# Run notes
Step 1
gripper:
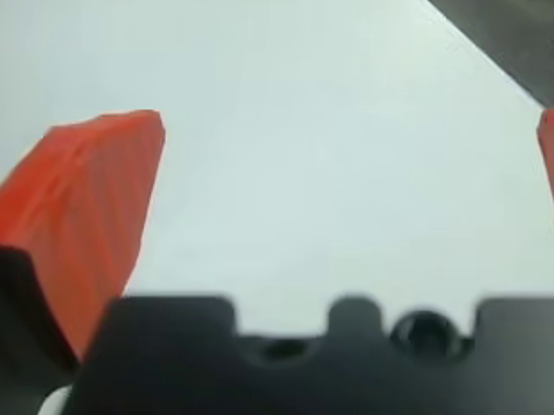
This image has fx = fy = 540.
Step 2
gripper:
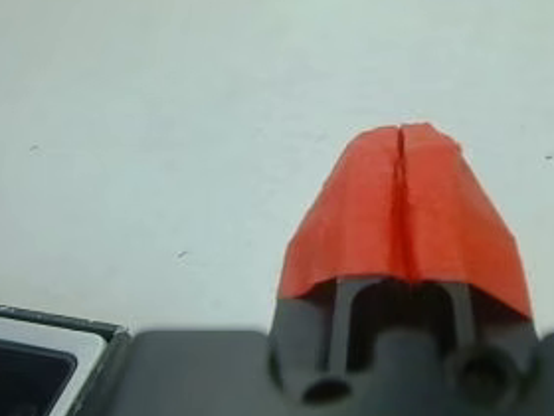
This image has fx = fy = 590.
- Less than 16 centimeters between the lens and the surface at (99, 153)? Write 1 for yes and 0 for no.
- 0
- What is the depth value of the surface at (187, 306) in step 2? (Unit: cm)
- ~21.6 centimeters
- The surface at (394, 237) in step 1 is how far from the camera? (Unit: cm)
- ~36.0 centimeters
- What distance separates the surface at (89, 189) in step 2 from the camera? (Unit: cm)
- ~26.7 centimeters
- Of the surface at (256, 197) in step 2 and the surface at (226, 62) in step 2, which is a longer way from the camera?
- the surface at (226, 62) in step 2
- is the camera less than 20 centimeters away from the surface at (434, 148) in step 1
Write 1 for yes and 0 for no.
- 0
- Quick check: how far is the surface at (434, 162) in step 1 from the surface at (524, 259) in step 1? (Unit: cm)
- ~10.3 centimeters
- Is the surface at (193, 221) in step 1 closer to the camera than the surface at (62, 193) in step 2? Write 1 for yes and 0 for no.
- 0
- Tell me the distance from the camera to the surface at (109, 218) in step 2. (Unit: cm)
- ~25.3 centimeters
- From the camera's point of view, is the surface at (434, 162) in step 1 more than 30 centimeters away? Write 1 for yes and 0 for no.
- 1
